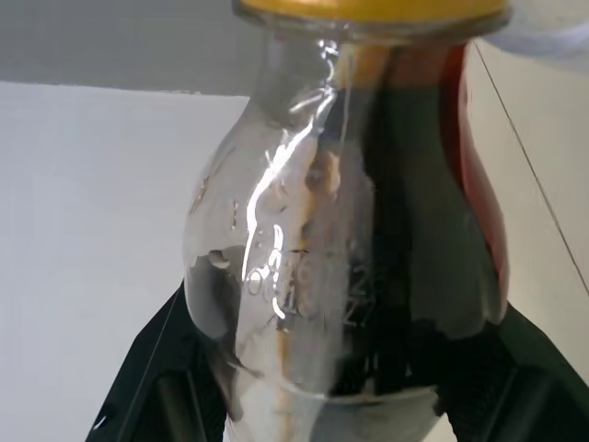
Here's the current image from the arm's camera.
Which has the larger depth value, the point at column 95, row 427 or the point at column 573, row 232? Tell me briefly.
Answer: The point at column 573, row 232 is more distant.
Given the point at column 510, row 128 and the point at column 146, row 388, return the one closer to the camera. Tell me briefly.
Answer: The point at column 146, row 388 is the nearer one.
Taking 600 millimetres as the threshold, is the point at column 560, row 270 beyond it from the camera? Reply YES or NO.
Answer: NO.
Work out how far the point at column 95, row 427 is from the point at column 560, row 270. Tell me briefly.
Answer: Somewhere around 280 millimetres.
